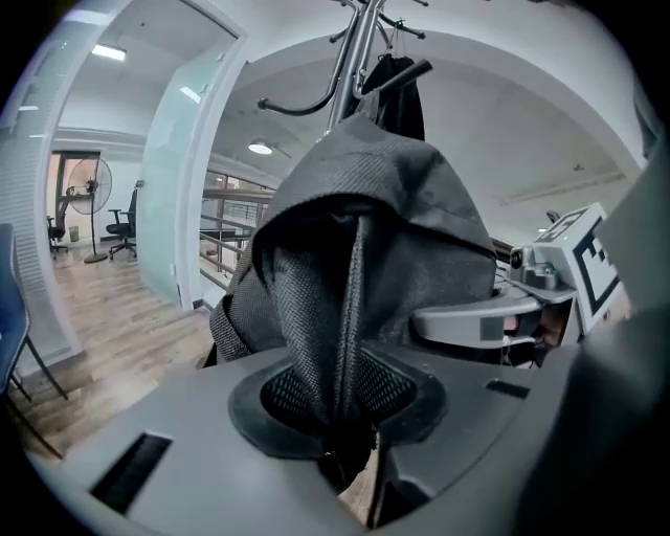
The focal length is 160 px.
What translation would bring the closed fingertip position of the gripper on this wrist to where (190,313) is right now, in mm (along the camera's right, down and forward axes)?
(-1145, 340, 871)

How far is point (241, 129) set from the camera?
240.1 cm

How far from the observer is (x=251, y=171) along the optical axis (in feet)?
11.67

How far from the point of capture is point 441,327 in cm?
10.2

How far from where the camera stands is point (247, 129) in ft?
8.06

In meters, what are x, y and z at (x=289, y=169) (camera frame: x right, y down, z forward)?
(-1.186, -2.643, 3.910)

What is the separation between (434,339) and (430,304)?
3.7cm

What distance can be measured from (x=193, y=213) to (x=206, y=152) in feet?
1.40

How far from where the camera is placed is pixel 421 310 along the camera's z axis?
5.26 inches

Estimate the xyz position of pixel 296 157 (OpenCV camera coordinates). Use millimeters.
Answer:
(-927, -2794, 3617)

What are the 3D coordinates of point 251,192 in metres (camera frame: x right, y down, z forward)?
(-0.487, -0.438, 0.848)

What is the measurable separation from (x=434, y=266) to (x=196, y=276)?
143.5 cm

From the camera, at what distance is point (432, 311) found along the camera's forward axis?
0.11 m

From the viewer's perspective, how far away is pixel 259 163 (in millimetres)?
3408

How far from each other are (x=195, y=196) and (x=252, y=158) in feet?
10.96

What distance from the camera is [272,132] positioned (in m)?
2.77

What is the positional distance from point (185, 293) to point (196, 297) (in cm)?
10.6

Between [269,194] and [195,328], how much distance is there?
1.07 m

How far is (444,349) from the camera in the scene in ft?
0.39
